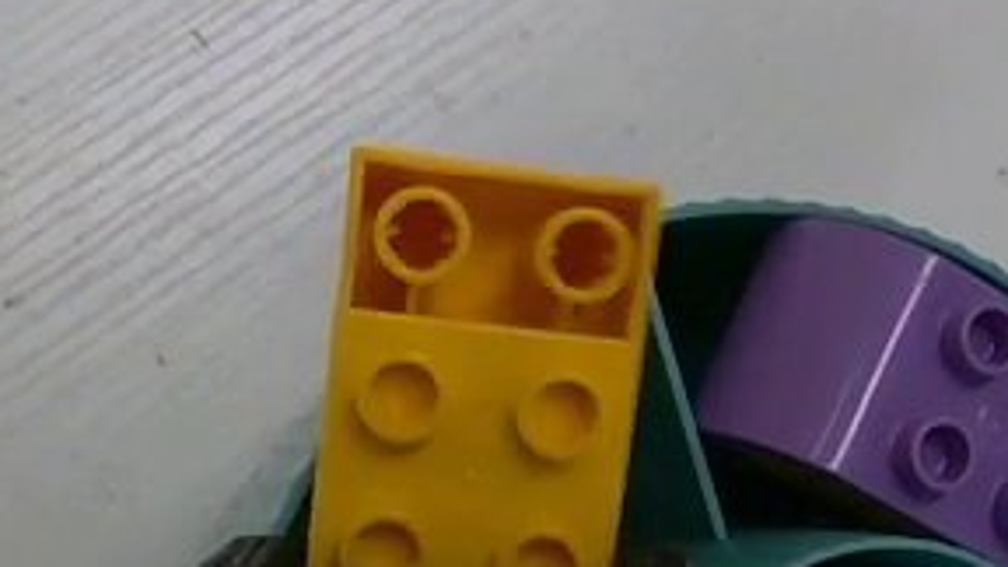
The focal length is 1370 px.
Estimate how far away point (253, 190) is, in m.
0.26
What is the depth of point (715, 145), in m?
0.28
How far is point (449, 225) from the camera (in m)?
0.14
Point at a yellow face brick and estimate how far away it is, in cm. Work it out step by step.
Location: (484, 355)
Edge pixels: (322, 451), (621, 486)
Apparent size = √((621 − 322)² + (486 − 451)²) = 301 px
Real size ≈ 3.0 cm
Depth = focal length × real size ÷ apparent size = 1370 × 3.0 ÷ 301 = 13.7 cm
